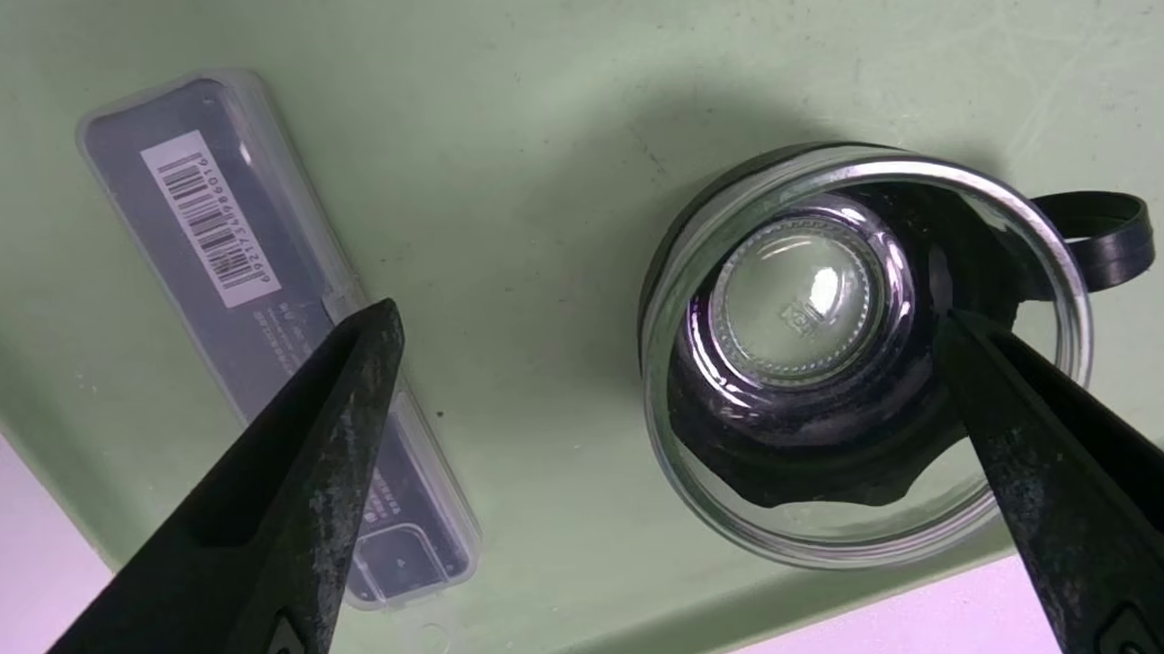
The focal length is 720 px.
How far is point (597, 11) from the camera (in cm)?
14.6
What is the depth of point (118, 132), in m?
0.137
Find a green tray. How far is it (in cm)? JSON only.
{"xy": [520, 88], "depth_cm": 15.0}
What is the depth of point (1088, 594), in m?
0.084
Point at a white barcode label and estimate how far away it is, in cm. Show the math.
Location: (179, 160)
Edge pixels: (168, 140), (253, 298)
Size in the image = sqrt((253 - 168)^2 + (298 - 140)^2) = 179 px
Actual size: about 3.4 cm
Distance = focal length * actual size / size in the image = 720 * 3.4 / 179 = 13.7 cm
